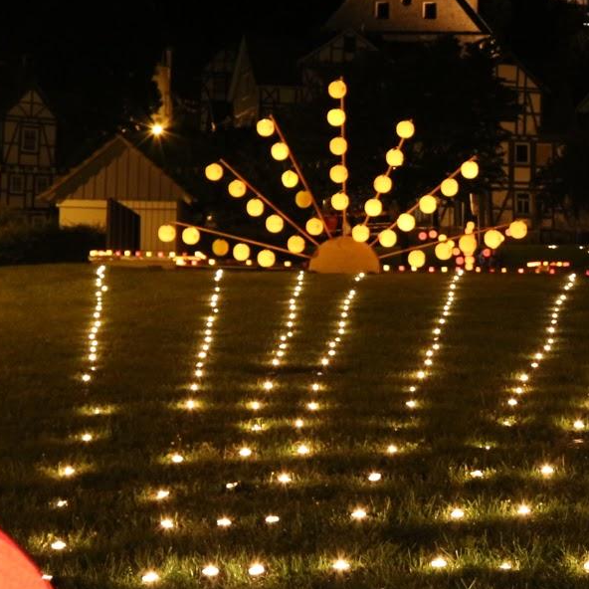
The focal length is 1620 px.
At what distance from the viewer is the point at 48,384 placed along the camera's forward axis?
1272cm

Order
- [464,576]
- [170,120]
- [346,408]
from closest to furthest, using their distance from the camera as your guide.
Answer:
1. [464,576]
2. [346,408]
3. [170,120]

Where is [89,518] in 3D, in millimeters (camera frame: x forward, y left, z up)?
(7608, 964, -1053)

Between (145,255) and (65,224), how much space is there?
17.4 ft

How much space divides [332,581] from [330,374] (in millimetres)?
6869

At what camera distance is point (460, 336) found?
1590cm

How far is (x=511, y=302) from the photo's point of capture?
1985 centimetres

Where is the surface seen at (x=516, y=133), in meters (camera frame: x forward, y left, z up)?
(75.31, -10.35, 7.48)

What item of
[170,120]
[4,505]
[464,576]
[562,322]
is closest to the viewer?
[464,576]

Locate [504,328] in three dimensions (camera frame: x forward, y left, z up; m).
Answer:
(16.83, -2.19, -0.36)

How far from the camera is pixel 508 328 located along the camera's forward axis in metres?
16.8

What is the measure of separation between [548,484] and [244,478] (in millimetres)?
1611

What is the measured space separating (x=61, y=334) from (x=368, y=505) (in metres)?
9.29

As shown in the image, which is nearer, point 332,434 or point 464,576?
point 464,576

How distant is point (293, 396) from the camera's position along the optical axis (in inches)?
468

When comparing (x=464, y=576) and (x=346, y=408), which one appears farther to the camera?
(x=346, y=408)

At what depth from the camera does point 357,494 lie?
26.5 feet

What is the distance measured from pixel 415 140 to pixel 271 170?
10151 millimetres

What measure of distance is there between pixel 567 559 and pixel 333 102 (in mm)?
41358

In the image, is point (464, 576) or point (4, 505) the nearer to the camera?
point (464, 576)

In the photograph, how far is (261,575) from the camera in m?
6.50

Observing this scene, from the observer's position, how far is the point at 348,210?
39.5 meters

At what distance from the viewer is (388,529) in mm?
7292
